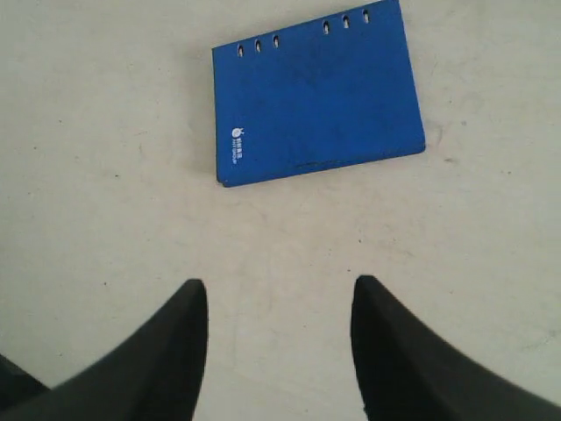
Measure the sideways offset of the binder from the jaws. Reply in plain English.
Estimate: 1.4 inches to the right.
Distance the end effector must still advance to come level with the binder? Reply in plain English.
12.1 inches in the pointing direction.
